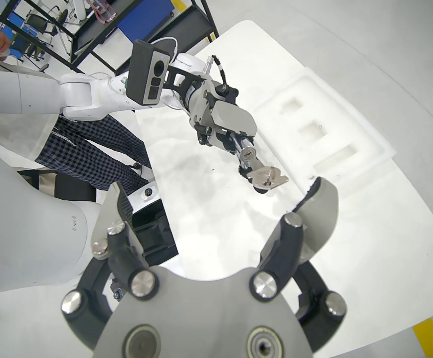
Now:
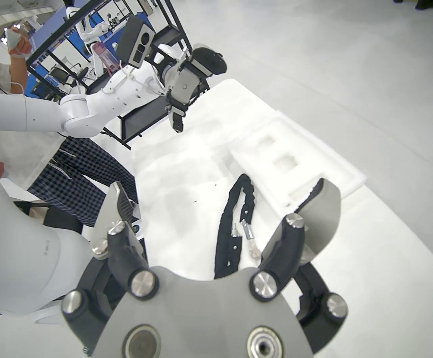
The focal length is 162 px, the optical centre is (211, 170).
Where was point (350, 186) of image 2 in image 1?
[378, 161]
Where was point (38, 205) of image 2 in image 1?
[46, 172]
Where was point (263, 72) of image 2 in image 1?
[277, 9]
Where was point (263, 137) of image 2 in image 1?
[288, 99]
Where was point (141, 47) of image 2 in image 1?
moved
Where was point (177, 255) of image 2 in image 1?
[198, 221]
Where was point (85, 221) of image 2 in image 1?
[97, 186]
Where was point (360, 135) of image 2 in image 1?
[380, 93]
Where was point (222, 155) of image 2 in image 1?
hidden
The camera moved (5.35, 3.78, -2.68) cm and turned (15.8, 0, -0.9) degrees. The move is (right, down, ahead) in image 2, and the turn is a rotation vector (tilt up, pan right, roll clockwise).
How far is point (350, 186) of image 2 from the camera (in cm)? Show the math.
Match in image 1: (378, 161)
Lens distortion: too large to triangulate
Depth ~ 33.7 cm
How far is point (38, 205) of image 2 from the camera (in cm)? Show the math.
Match in image 1: (46, 172)
Lens distortion: too large to triangulate
Depth ~ 102.9 cm
